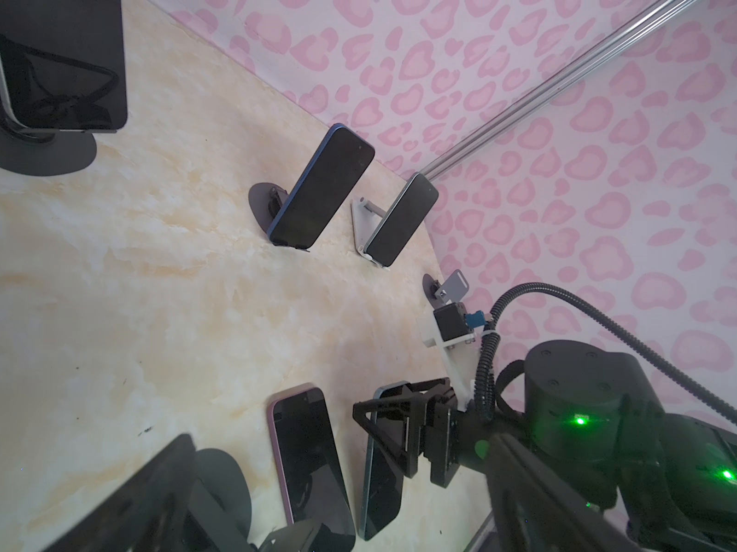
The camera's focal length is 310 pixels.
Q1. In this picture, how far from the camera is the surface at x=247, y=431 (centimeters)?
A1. 26.7

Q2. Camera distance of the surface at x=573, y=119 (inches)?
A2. 29.0

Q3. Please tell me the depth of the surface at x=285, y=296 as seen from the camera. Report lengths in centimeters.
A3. 36.1

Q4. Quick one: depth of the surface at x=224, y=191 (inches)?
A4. 13.7

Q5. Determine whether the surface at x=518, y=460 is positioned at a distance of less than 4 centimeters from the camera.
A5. No.

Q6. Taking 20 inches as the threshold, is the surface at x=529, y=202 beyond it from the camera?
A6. Yes.

